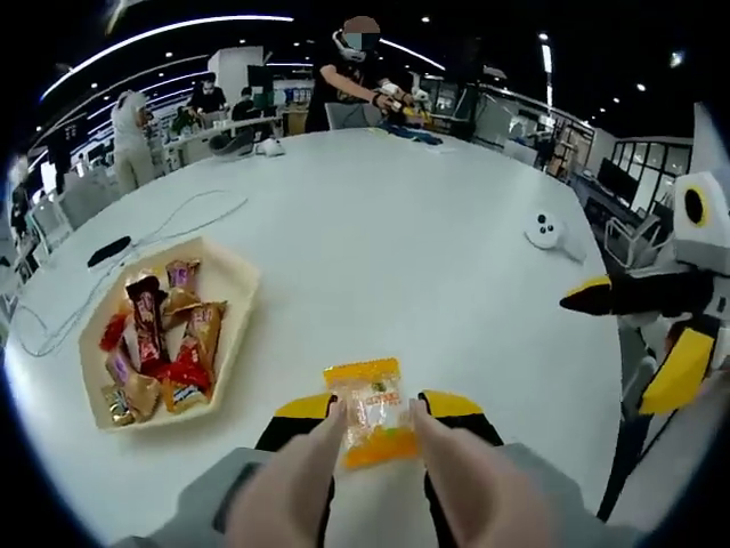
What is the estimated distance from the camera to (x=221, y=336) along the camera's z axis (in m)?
0.159

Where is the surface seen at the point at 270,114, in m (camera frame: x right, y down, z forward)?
(-1.530, -2.495, 2.756)

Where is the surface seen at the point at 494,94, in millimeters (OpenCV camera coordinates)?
(2850, -4376, 3839)

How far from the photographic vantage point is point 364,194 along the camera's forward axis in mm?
384

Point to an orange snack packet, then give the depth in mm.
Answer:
(371, 425), 121 mm

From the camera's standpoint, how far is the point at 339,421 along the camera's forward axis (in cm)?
8.5

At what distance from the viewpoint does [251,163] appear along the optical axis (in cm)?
53.3

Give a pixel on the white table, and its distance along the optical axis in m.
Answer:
(376, 228), 0.302 m

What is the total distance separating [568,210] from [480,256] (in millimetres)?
563

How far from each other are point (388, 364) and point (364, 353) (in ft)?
0.091

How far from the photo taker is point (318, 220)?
307 millimetres

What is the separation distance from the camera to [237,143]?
21.40 inches

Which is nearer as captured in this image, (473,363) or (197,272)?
(473,363)

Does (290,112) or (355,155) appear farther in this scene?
(290,112)

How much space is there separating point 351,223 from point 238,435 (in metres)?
0.268

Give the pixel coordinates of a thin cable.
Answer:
(171, 217)

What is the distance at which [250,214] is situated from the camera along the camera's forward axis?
0.315 meters

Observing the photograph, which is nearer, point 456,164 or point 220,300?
point 220,300

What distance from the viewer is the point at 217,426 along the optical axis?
0.369ft

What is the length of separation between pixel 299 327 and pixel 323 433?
11.9 cm
